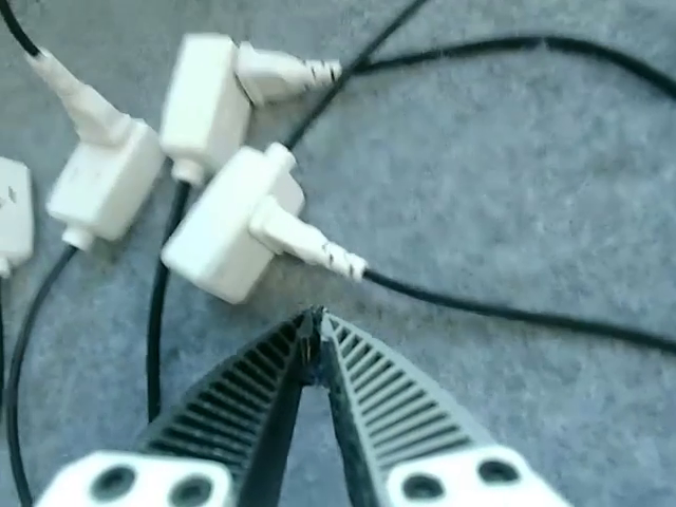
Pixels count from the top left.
<question>From where this photo was taken, how far away is the white plug at x=307, y=241? No need to be exact. Don't use digits.</question>
<answer>seventeen centimetres</answer>
<question>Give me the depth of the point at x=252, y=19. No need to be exact. Don't use digits.</question>
<answer>twenty-six centimetres</answer>
<question>Give an estimate of the distance between the white plug at x=307, y=241 and the point at x=346, y=276. No need to be exact. Don't use digits.</question>
<answer>two centimetres</answer>
<question>I want to know how far the point at x=408, y=211 is from the camera. No need to be exact. Don't use digits.</question>
<answer>nineteen centimetres</answer>
<question>Checking: how far is the point at x=633, y=193 from my camera right now? No need to be exact. Don't use digits.</question>
<answer>sixteen centimetres</answer>
<question>How much further from the camera does the point at x=401, y=35 appear to be than the point at x=439, y=220? No need to be exact. Don't use digits.</question>
<answer>five centimetres</answer>
